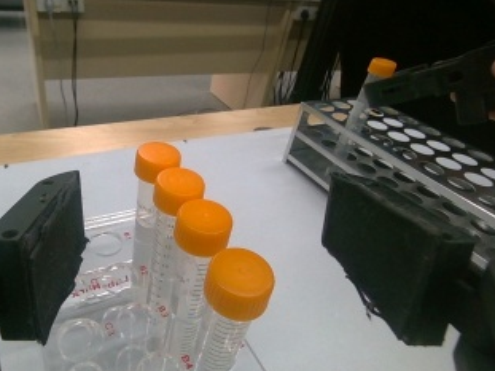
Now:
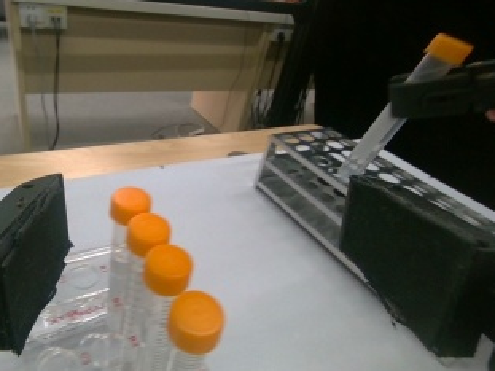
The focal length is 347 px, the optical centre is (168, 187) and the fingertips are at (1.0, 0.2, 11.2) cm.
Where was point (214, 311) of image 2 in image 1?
[261, 269]
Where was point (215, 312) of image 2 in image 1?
[263, 271]
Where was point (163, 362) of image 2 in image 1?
[197, 334]
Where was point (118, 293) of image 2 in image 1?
[144, 261]
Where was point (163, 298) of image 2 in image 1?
[197, 260]
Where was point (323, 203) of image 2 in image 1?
[362, 173]
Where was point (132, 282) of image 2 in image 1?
[161, 247]
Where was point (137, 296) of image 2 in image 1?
[166, 263]
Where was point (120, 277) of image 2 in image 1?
[145, 244]
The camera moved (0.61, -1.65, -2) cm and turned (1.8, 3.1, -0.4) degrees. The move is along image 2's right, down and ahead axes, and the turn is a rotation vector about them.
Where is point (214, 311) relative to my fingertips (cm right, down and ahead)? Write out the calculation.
Match in image 1: (261, 269)
Lens distortion: small
Without the rotation = (261, 269) rotated by (-1.8, -3.1, 0.4) degrees = (241, 280)
Shift in y = 280 - 311 = -31 px
Pixels from centre = 280 - 187 = 93 px
Depth = (focal length * move down - pixels from centre * move ahead) / shift = (347 * (-1.65) - 93 * (-2)) / (-31) = (-572.55 - (-186)) / (-31) = -386.55 / (-31) = 12.5 cm
Right of the camera = (x - centre x) * depth / focal length = (214 - 168) * 12.5 / 347 = 1.7 cm
Down from the camera = (y - centre y) * depth / focal length = (311 - 187) * 12.5 / 347 = 4.5 cm
From the fingertips = (right, down, depth) - fingertips = (1.7, 4.5, 12.5) - (1.0, 0.2, 11.2) = (0.7, 4.3, 1.3) cm
Would the fingertips close on that exact spot? no
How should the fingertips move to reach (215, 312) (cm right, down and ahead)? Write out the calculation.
Match in image 1: (263, 271)
Lens distortion: small
Without the rotation = (263, 271) rotated by (-1.8, -3.1, 0.4) degrees = (243, 282)
Shift in y = 282 - 312 = -30 px
Pixels from centre = 282 - 187 = 95 px
Depth = (focal length * move down - pixels from centre * move ahead) / shift = (347 * (-1.65) - 95 * (-2)) / (-30) = (-572.55 - (-190)) / (-30) = -382.55 / (-30) = 12.8 cm
Right of the camera = (x - centre x) * depth / focal length = (215 - 168) * 12.8 / 347 = 1.7 cm
Down from the camera = (y - centre y) * depth / focal length = (312 - 187) * 12.8 / 347 = 4.6 cm
From the fingertips = (right, down, depth) - fingertips = (1.7, 4.6, 12.8) - (1.0, 0.2, 11.2) = (0.7, 4.4, 1.6) cm
Would the fingertips close on that exact spot? no
